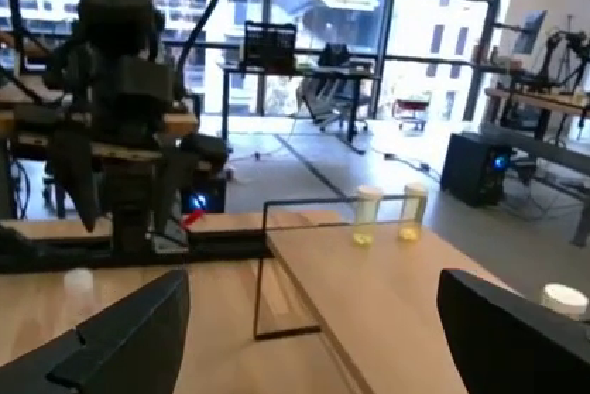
> What lateral correction lines the TCP up with the white cap @ [565, 301] in millimeters?
right 173
> Based on the wrist camera, what up or down move of the end effector aligns it with the white cap @ [565, 301] in millimeters?
down 101
> tcp to the white cap @ [565, 301] along the approach axis, how far
Use millimeters. Leave out the unit.
161
